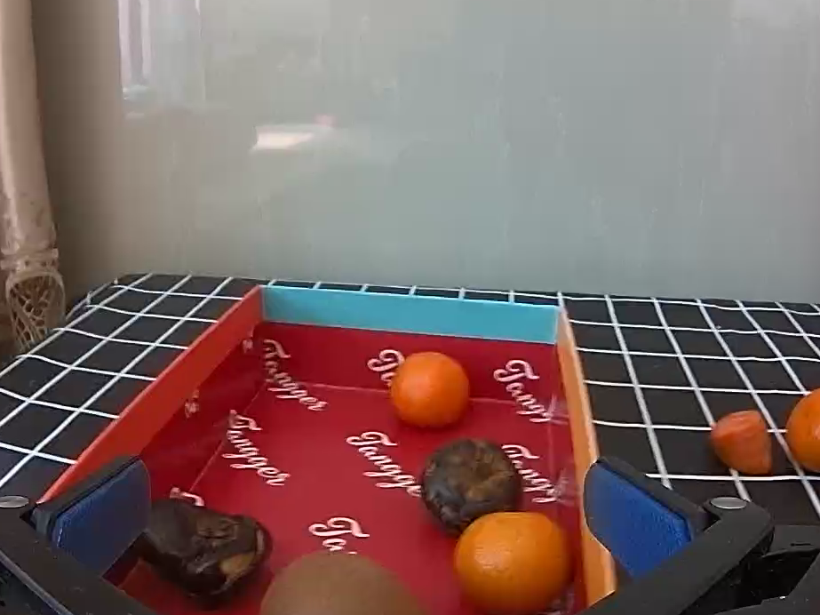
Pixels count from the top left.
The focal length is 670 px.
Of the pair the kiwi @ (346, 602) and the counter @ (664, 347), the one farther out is the counter.
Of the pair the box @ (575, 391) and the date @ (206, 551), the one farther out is the box.
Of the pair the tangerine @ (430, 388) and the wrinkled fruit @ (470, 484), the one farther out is the tangerine.
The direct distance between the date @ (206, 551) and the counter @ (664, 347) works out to 32.4 cm.
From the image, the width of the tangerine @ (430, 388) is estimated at 3.9 cm.
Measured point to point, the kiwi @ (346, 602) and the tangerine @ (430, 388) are 15.3 cm apart.
